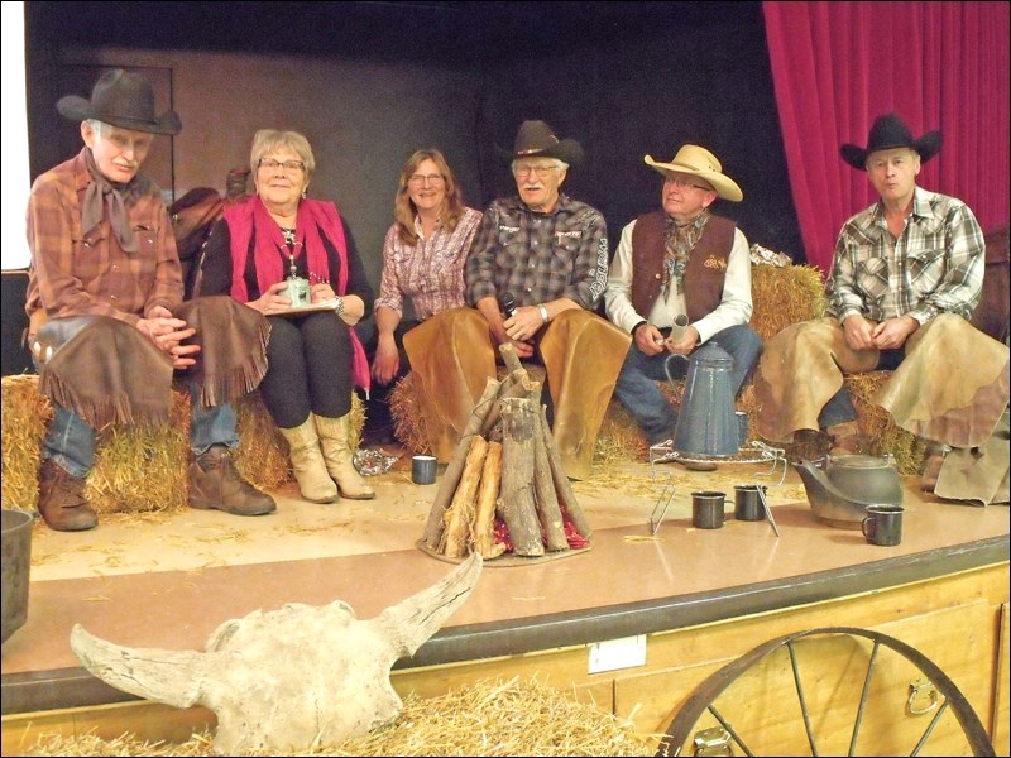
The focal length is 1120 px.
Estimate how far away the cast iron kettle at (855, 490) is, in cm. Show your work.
Edge pixels: (805, 490), (903, 490)
Actual size ≈ 28.0 cm
Size in pixels = 903 - 805 = 98 px
Distance = focal length × actual size / size in pixels = 1120 × 28.0 / 98 = 320.0 cm
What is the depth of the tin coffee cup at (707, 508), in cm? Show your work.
Edge pixels: (708, 491), (708, 529)
Actual size ≈ 10.7 cm
Size in pixels = 529 - 491 = 38 px
Distance = focal length × actual size / size in pixels = 1120 × 10.7 / 38 = 315.4 cm
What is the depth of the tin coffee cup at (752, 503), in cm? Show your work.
Edge pixels: (750, 484), (750, 521)
Actual size ≈ 10.8 cm
Size in pixels = 521 - 484 = 37 px
Distance = focal length × actual size / size in pixels = 1120 × 10.8 / 37 = 326.9 cm
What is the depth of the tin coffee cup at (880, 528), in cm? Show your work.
Edge pixels: (861, 525), (902, 525)
Actual size ≈ 10.8 cm
Size in pixels = 902 - 861 = 41 px
Distance = focal length × actual size / size in pixels = 1120 × 10.8 / 41 = 295.0 cm
